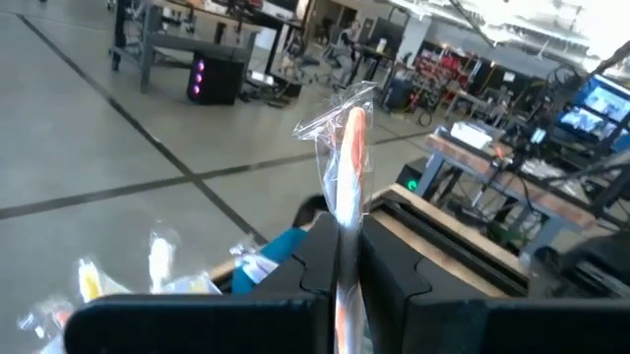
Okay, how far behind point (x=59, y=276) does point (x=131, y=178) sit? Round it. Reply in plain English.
From the viewpoint, point (x=131, y=178) is farther than point (x=59, y=276) by approximately 0.7 meters.
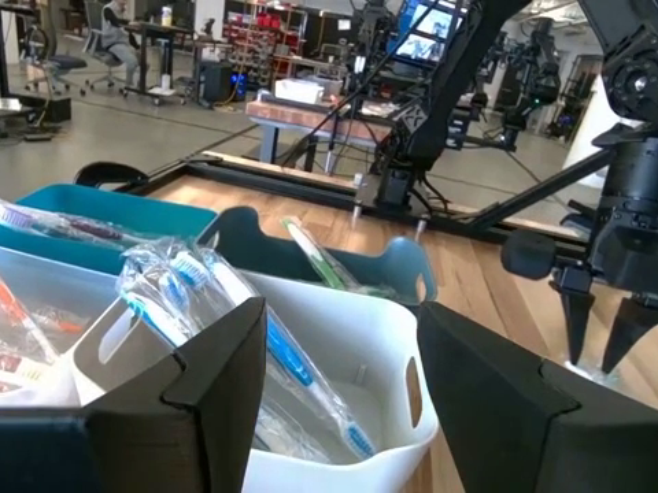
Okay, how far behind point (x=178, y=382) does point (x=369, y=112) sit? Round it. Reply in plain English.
From the viewpoint, point (x=369, y=112) is farther than point (x=178, y=382) by approximately 1.7 meters.
